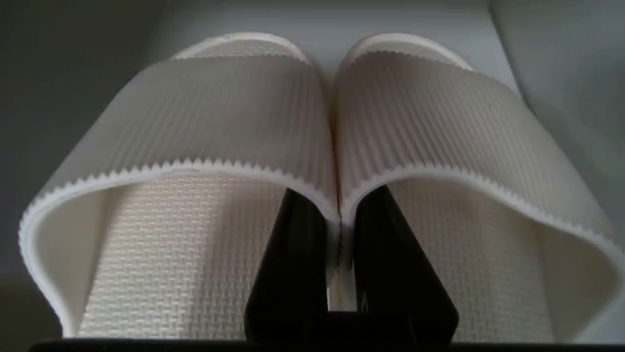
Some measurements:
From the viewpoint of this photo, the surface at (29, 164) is 18.1 cm away.
